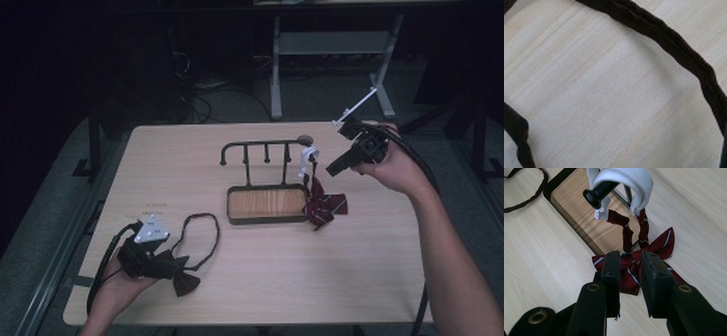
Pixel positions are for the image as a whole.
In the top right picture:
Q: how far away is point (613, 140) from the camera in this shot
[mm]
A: 160 millimeters
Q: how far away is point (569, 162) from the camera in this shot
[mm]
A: 153 millimeters
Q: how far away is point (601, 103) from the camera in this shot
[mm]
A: 169 millimeters
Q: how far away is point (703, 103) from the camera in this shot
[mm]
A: 172 millimeters
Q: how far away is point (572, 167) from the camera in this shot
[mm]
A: 152 millimeters
